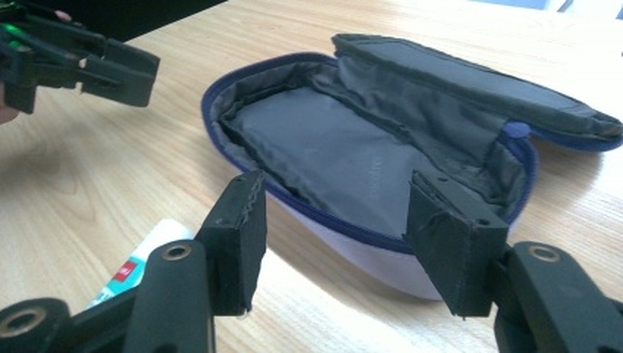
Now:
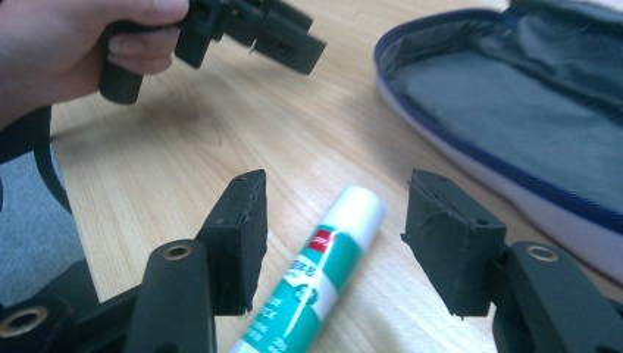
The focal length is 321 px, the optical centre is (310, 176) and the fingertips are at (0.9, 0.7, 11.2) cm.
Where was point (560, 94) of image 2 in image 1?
[365, 119]
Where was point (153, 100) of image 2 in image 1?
[16, 156]
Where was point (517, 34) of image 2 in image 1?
[339, 71]
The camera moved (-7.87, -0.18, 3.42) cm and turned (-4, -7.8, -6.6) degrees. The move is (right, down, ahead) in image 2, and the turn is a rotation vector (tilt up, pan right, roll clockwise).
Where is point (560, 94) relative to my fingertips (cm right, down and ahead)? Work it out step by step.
In image 1: (365, 119)
Lens distortion: small
Corrected for the turn = (365, 119) rotated by (4, 7.8, 6.6) degrees = (420, 103)
Parallax in x = 420 − 560 = -140 px
Pixels from centre = 420 − 310 = 110 px
Depth = (focal length × move right − pixels from centre × move ahead) ÷ parallax = (321 × (-7.87) − 110 × 3.42) ÷ (-140) = (-2526.27 − 376.2) ÷ (-140) = -2902.47 ÷ (-140) = 20.7 cm
Right of the camera ≈ 16.3 cm
Down from the camera ≈ -5.3 cm
Offset = (right, down, depth) − fingertips = (16.3, -5.3, 20.7) − (0.9, 0.7, 11.2) = (15.4, -6.0, 9.5) cm
Would closing now pinch that exact spot? no
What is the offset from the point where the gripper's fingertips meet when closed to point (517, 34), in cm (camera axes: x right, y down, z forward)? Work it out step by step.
In image 1: (339, 71)
Lens distortion: small
Corrected for the turn = (339, 71) rotated by (4, 7.8, 6.6) degrees = (399, 49)
Parallax in x = 399 − 517 = -118 px
Pixels from centre = 399 − 310 = 89 px
Depth = (focal length × move right − pixels from centre × move ahead) ÷ parallax = (321 × (-7.87) − 89 × 3.42) ÷ (-118) = (-2526.27 − 304.38) ÷ (-118) = -2830.65 ÷ (-118) = 24.0 cm
Right of the camera ≈ 15.7 cm
Down from the camera ≈ -10.7 cm
Offset = (right, down, depth) − fingertips = (15.7, -10.7, 24.0) − (0.9, 0.7, 11.2) = (14.8, -11.4, 12.8) cm
Would closing now pinch that exact spot? no
